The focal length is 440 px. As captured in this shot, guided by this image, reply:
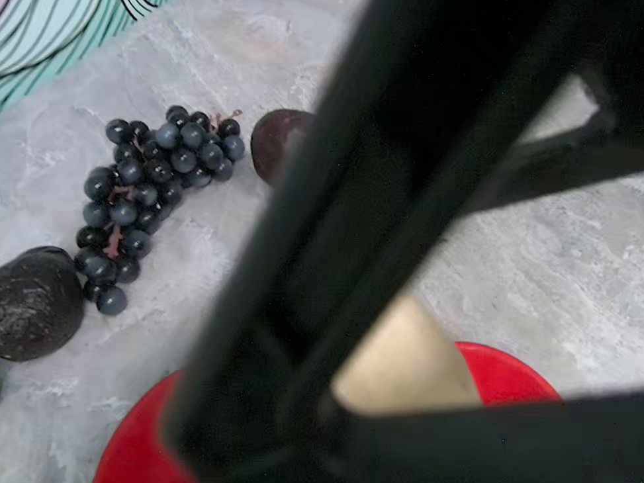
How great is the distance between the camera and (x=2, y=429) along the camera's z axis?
29.0cm

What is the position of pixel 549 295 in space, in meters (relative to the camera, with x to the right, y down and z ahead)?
(0.146, 0.032, 0.274)

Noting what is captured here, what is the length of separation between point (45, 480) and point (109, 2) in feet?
1.75

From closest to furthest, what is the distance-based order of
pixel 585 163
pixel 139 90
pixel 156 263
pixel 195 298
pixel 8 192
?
1. pixel 585 163
2. pixel 195 298
3. pixel 156 263
4. pixel 8 192
5. pixel 139 90

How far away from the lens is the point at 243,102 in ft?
1.47

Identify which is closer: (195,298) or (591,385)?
(591,385)

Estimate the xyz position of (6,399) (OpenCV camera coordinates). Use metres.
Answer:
(-0.193, 0.091, 0.300)

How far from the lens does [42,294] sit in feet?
0.93

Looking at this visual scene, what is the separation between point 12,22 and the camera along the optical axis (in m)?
0.51

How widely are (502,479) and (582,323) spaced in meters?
0.28

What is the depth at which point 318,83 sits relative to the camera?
1.470 feet

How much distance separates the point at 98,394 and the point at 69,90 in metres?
0.36

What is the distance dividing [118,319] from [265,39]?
1.117 ft

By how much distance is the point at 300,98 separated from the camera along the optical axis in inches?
17.28

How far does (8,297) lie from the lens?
277 millimetres

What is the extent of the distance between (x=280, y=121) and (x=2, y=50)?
1.284 feet

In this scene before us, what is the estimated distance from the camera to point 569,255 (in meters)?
0.29

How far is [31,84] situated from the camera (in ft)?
1.79

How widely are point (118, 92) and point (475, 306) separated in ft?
1.40

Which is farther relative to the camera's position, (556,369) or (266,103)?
(266,103)

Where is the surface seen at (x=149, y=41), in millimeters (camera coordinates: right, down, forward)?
(-207, -230, 554)

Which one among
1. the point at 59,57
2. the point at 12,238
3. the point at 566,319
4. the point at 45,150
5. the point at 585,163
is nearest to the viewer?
the point at 585,163

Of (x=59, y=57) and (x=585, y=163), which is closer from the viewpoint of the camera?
(x=585, y=163)
